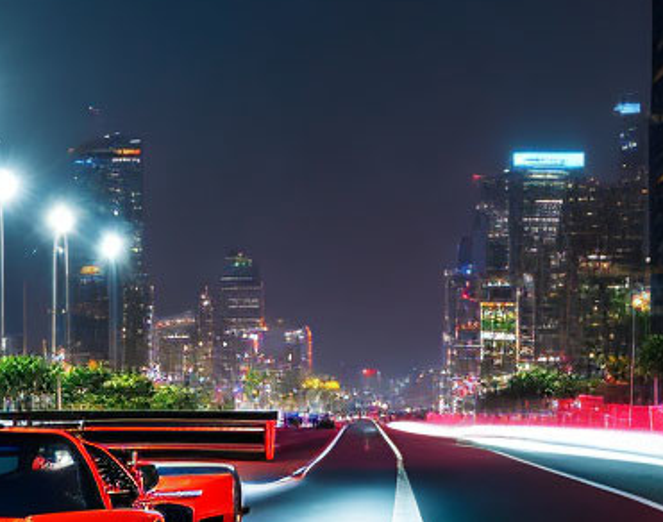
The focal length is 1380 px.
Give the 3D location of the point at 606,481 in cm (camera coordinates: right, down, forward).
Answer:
(568, 455, 2789)

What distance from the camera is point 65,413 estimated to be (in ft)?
118

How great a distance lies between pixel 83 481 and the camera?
25.0 feet

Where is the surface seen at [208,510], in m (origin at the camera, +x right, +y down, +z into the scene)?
(-0.78, 1.59, 8.77)

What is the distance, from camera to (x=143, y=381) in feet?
264

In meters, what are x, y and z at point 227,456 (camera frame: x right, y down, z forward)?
(-2.78, 5.28, 37.15)

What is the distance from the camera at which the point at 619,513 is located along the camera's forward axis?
62.5 feet

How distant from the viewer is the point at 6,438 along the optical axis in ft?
25.7

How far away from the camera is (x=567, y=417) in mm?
75480

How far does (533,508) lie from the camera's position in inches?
799

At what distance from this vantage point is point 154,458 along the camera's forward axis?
32.3 metres

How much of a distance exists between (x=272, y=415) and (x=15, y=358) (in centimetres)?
2560

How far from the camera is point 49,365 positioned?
63525 mm
